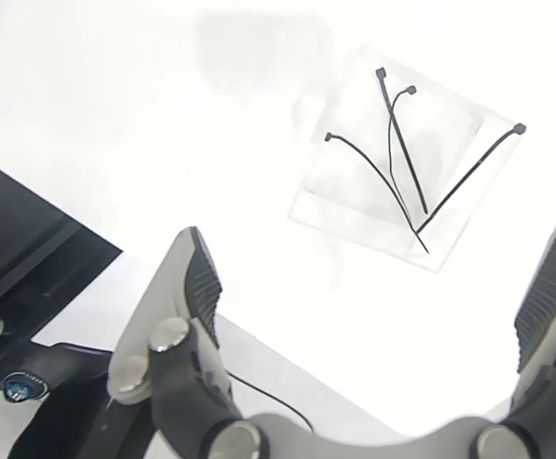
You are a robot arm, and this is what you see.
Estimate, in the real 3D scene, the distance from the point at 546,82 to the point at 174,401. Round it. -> about 23 centimetres
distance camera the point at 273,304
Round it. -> about 26 centimetres
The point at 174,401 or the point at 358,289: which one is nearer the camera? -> the point at 174,401
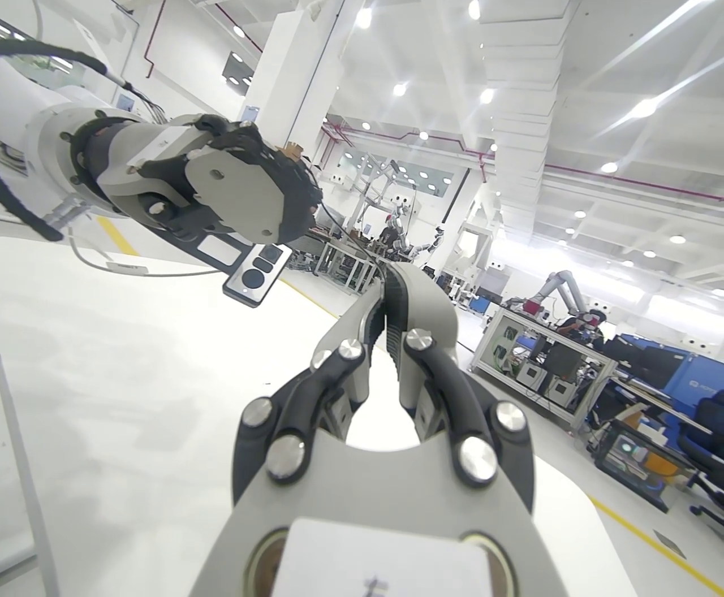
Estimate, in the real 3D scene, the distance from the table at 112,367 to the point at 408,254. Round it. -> about 442 centimetres
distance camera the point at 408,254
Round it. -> about 462 centimetres
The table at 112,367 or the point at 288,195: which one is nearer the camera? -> the point at 288,195
